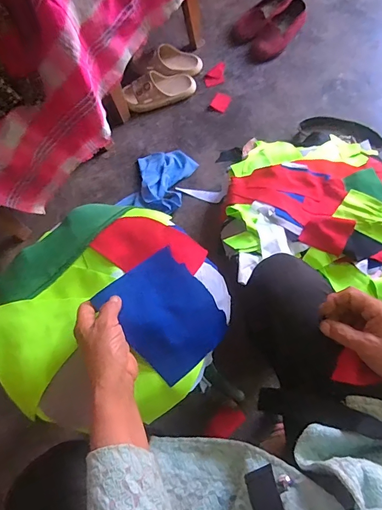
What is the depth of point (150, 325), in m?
0.49
